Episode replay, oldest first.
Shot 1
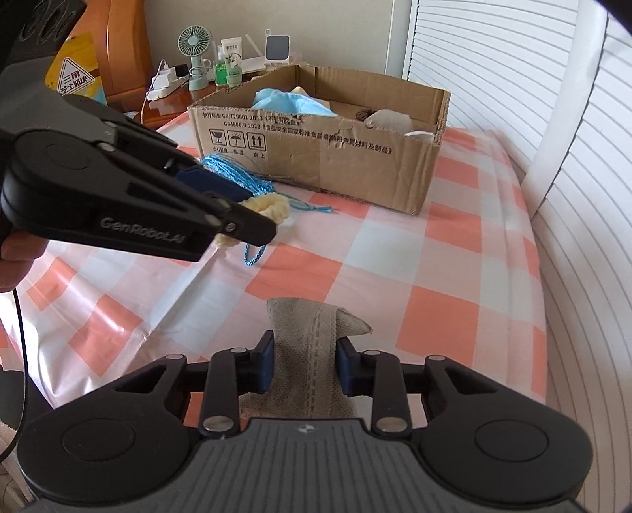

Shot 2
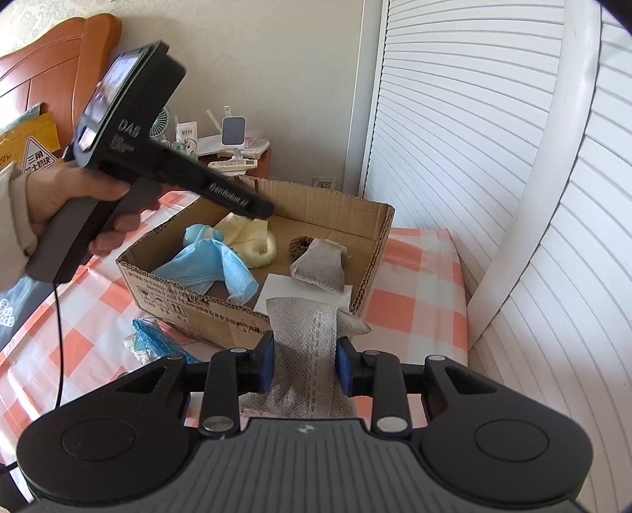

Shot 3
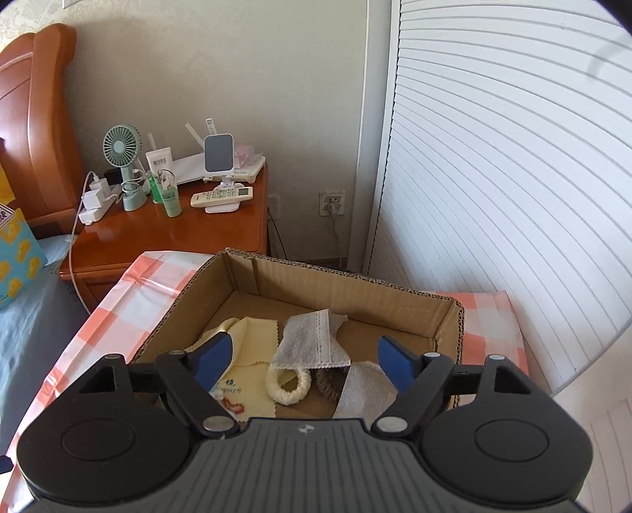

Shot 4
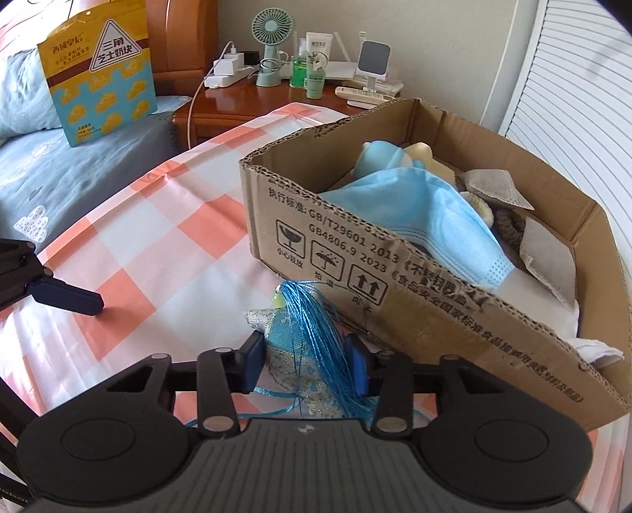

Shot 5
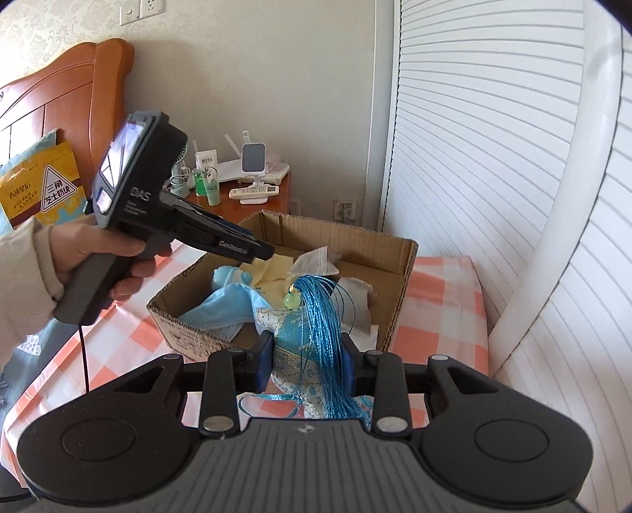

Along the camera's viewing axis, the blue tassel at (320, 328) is 14 cm out.
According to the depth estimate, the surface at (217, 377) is 8 cm from the camera.
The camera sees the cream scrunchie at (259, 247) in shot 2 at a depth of 38 cm.
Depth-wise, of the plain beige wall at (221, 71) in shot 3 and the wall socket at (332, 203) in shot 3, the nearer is the plain beige wall.
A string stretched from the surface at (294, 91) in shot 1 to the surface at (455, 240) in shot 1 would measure 29 cm.
